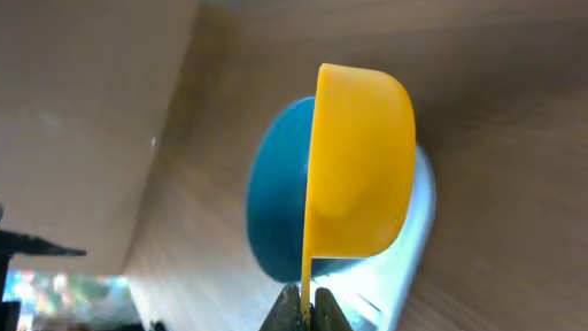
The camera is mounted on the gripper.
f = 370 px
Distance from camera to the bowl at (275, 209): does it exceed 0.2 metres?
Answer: yep
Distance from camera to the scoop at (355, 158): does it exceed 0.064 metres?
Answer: yep
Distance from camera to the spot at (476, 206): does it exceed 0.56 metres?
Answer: nope
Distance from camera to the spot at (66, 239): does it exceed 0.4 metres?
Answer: yep
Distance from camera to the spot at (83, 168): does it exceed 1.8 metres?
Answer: nope
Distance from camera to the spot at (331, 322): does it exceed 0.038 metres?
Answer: yep
